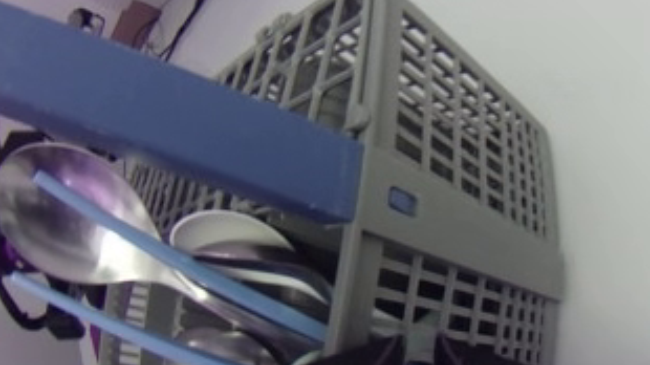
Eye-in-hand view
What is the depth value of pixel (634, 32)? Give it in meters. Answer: 0.179 meters
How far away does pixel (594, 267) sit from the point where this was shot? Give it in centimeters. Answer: 16.3 centimeters
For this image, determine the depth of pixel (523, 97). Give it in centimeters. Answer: 21.9 centimeters
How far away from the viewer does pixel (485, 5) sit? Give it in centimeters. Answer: 26.3 centimeters
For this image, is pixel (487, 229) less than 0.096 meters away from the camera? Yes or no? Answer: no
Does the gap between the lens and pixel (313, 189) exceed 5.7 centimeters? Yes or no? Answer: yes
